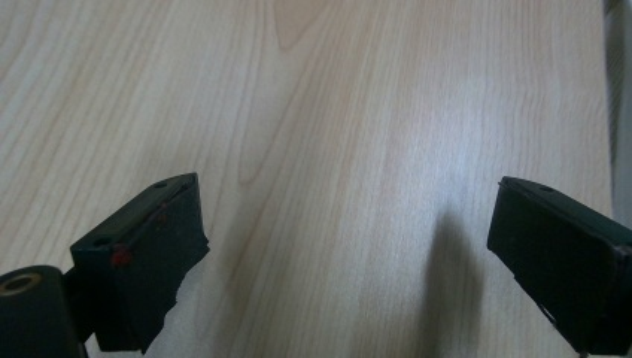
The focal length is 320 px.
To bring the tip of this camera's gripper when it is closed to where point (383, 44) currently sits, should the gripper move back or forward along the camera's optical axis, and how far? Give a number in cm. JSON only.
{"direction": "forward", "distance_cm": 1.8}

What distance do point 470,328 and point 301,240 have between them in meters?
0.059

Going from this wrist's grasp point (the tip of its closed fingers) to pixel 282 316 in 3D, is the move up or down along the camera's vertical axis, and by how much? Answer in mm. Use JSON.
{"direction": "down", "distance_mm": 37}

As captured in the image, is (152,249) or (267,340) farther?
(267,340)

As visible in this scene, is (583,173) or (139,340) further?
(583,173)

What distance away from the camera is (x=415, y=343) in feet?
0.320

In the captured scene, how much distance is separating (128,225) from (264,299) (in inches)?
2.03

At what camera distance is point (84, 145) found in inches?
4.70

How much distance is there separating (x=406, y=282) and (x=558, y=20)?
5.02 inches

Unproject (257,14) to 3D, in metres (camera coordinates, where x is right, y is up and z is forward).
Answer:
(-0.024, 0.070, 0.136)

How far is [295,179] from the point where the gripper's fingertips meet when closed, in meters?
0.018

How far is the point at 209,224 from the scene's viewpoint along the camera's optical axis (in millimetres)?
109

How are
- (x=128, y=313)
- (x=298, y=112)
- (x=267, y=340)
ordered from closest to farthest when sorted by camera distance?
(x=128, y=313)
(x=267, y=340)
(x=298, y=112)

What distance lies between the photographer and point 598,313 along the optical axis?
0.061 m

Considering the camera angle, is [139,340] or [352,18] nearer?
[139,340]

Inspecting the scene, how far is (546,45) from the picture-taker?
0.429 feet

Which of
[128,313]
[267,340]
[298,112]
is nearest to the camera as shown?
[128,313]

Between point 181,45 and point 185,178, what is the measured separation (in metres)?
0.073

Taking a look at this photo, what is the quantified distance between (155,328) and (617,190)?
0.155 meters

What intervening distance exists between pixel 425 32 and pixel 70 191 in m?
0.149

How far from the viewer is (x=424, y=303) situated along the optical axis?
0.333 feet

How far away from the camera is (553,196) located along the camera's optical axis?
0.249 ft

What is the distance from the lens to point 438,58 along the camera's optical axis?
5.06 inches

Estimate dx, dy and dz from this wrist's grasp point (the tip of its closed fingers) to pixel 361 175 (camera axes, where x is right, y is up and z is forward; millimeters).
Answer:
(6, 8, 2)

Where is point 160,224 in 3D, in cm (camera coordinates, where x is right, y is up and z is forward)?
(-3.5, -1.0, 7.2)

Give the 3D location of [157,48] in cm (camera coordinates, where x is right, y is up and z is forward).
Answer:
(-6.5, 5.3, 13.2)

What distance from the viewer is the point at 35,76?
0.129 meters
